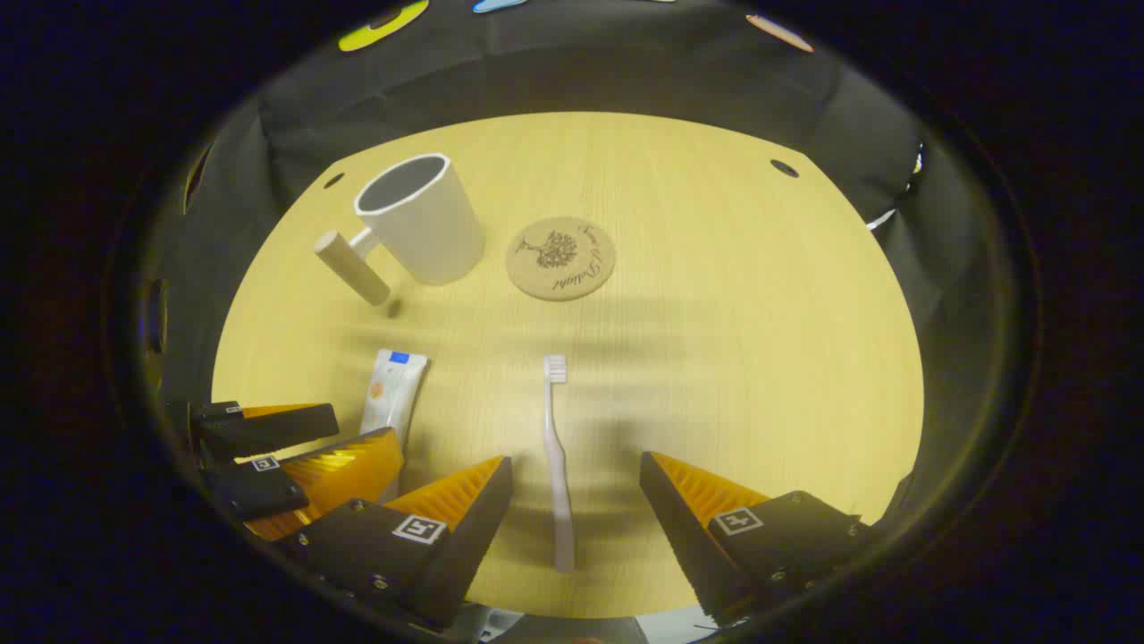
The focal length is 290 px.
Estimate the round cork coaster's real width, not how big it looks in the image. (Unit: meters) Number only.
0.099
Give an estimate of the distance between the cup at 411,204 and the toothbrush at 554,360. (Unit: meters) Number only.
0.163
